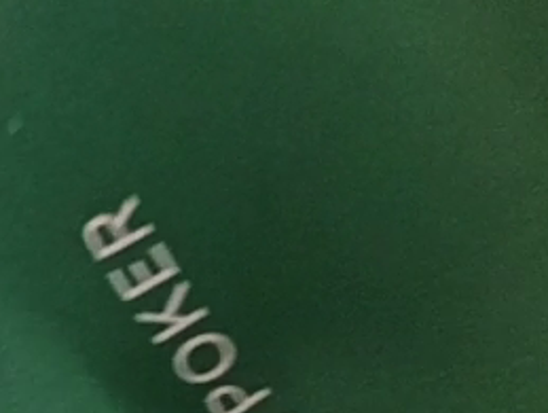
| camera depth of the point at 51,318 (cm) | 12.6 |
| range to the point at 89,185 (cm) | 12.3 |
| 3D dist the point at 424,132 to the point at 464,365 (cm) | 4.6 |
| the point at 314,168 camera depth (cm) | 12.8 |
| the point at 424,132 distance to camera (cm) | 12.9 |
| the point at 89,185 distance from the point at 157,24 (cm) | 3.0 |
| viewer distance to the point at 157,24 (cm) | 11.9 |
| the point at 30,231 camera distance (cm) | 12.3 |
